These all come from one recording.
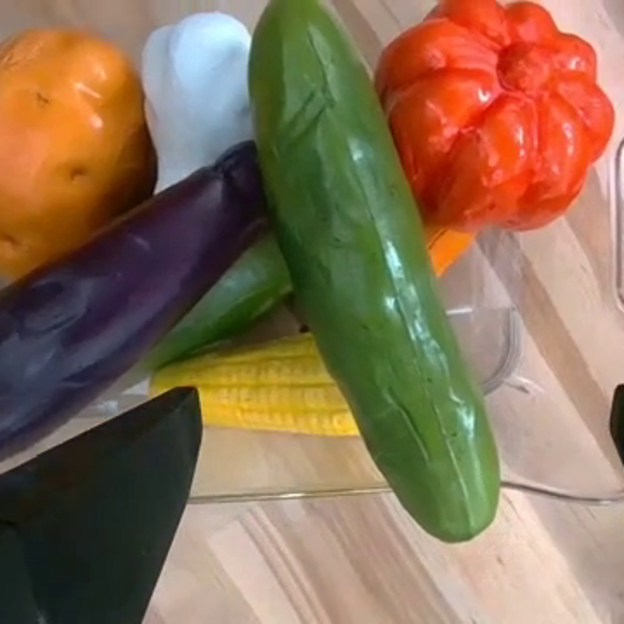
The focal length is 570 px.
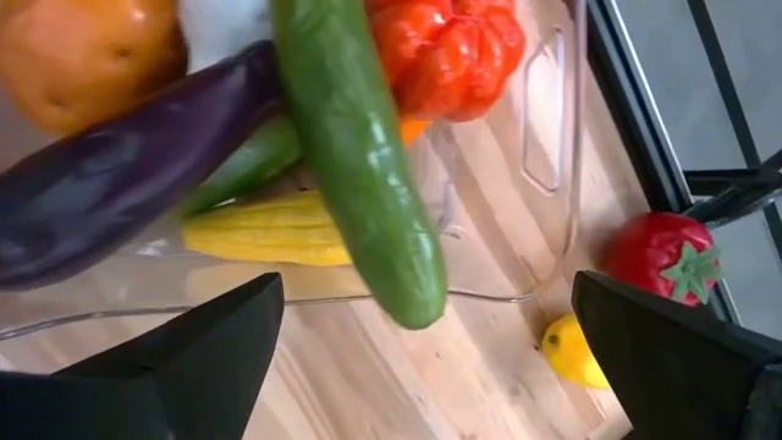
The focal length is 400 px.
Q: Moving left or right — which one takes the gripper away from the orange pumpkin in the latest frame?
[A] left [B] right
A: B
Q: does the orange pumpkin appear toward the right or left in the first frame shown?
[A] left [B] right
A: B
